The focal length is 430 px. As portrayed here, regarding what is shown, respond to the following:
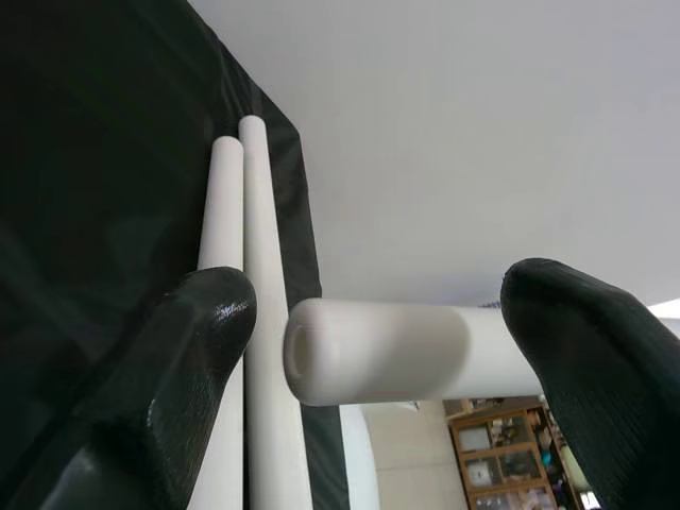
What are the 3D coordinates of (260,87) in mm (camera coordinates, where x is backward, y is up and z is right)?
(-458, 177, -90)

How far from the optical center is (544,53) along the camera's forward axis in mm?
468

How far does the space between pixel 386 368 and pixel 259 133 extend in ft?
1.126

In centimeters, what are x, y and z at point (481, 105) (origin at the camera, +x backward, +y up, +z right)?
(-52.9, 18.3, 16.8)

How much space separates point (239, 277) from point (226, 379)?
2.1 cm

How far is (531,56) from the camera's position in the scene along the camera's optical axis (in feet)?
1.547

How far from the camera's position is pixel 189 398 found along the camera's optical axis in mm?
65

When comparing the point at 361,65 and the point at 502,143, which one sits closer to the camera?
the point at 361,65

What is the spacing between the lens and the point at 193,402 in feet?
0.219

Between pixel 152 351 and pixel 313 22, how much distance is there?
41.3 centimetres

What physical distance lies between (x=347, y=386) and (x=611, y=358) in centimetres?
5.5

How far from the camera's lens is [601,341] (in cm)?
6.7

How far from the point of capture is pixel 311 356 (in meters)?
0.099

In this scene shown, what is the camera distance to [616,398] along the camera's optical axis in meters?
0.064

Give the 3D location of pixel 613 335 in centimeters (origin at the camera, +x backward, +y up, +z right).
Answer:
(-6.5, -1.2, 4.1)

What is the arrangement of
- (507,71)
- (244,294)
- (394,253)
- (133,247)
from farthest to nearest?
(394,253)
(507,71)
(133,247)
(244,294)

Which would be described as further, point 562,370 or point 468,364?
point 468,364

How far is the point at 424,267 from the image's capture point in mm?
907

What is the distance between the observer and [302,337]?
4.05 inches

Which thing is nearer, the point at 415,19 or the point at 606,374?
the point at 606,374

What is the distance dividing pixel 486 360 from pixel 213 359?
0.071 m

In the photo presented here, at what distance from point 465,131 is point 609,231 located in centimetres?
48.9

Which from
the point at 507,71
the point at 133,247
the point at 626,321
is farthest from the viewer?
the point at 507,71
